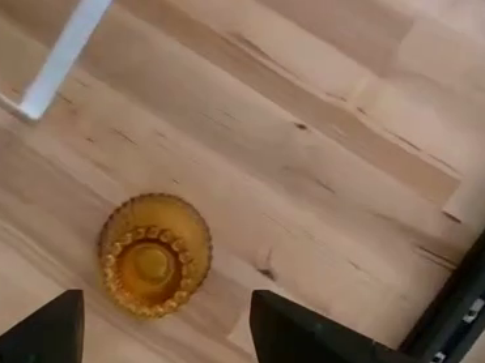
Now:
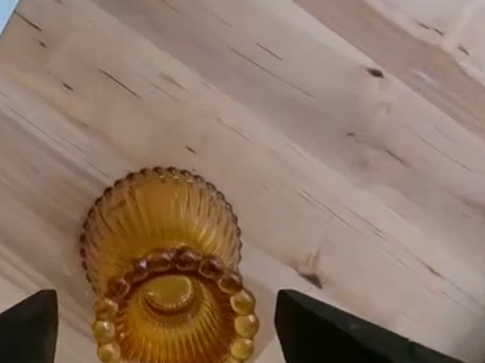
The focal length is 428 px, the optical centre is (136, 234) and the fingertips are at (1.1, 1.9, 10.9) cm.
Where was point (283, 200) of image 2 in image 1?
[242, 215]
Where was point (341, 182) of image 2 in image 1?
[284, 202]
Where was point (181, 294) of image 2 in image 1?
[161, 267]
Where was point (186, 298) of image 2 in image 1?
[164, 270]
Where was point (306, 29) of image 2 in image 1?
[251, 99]
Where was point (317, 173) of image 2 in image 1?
[266, 196]
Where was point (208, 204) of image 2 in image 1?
[185, 216]
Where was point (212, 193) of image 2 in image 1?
[190, 210]
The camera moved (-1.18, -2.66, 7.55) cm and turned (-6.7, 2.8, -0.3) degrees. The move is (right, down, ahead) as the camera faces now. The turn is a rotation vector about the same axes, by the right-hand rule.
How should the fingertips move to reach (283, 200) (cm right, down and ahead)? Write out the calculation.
Same point in image 1: (242, 215)
Lens distortion: small
Corrected for the turn = (242, 215) rotated by (6.7, -2.8, 0.3) degrees = (221, 165)
Shift in x = 221 - 283 = -62 px
Pixels from centre = 221 - 136 = 85 px
Depth = (focal length * move right - pixels from centre * move ahead) / shift = (428 * (-1.18) - 85 * 7.55) / (-62) = (-505.04 - 641.75) / (-62) = -1146.79 / (-62) = 18.5 cm
Right of the camera = (x - centre x) * depth / focal length = (283 - 136) * 18.5 / 428 = 6.4 cm
Down from the camera = (y - centre y) * depth / focal length = (200 - 234) * 18.5 / 428 = -1.5 cm
From the fingertips = (right, down, depth) - fingertips = (6.4, -1.5, 18.5) - (1.1, 1.9, 10.9) = (5.3, -3.4, 7.6) cm
Would the fingertips close on that exact spot? no
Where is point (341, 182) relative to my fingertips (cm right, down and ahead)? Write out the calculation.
Same point in image 1: (284, 202)
Lens distortion: small
Corrected for the turn = (284, 202) rotated by (6.7, -2.8, 0.3) degrees = (263, 153)
Shift in x = 263 - 341 = -78 px
Pixels from centre = 263 - 136 = 127 px
Depth = (focal length * move right - pixels from centre * move ahead) / shift = (428 * (-1.18) - 127 * 7.55) / (-78) = (-505.04 - 958.85) / (-78) = -1463.89 / (-78) = 18.8 cm
Right of the camera = (x - centre x) * depth / focal length = (341 - 136) * 18.8 / 428 = 9.0 cm
Down from the camera = (y - centre y) * depth / focal length = (182 - 234) * 18.8 / 428 = -2.3 cm
From the fingertips = (right, down, depth) - fingertips = (9.0, -2.3, 18.8) - (1.1, 1.9, 10.9) = (7.9, -4.2, 7.9) cm
Would the fingertips close on that exact spot? no
